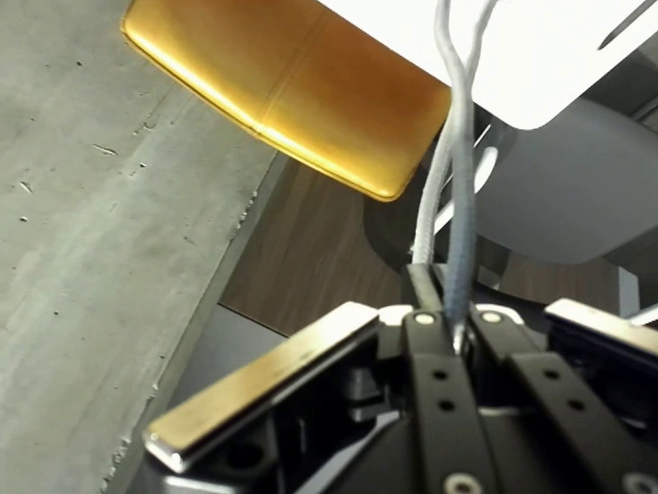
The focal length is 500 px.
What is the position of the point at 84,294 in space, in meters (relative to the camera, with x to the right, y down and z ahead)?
(-0.243, 0.048, 0.510)

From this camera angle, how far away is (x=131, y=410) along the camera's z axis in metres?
0.48

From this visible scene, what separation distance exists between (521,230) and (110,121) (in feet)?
3.37

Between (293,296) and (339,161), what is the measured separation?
81.0 centimetres

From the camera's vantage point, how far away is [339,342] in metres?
0.12

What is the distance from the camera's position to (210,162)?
2.084ft

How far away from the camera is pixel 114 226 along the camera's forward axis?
1.806 feet

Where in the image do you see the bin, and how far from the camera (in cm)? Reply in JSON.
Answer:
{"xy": [545, 62], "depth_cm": 59.9}

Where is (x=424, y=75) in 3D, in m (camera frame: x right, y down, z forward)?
(0.120, -0.215, 0.626)

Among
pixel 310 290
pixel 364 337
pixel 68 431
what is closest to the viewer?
pixel 364 337

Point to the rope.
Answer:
(463, 171)

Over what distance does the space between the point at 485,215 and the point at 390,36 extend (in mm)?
826

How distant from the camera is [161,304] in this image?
53.8cm

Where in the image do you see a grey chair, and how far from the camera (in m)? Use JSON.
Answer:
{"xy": [578, 184], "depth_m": 1.111}

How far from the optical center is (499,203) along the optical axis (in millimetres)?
1237

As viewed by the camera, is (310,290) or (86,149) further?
(310,290)

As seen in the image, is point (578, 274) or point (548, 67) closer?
point (548, 67)

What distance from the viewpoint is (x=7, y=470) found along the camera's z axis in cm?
42.8

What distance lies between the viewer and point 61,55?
0.61m

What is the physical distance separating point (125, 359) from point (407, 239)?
97.8 cm
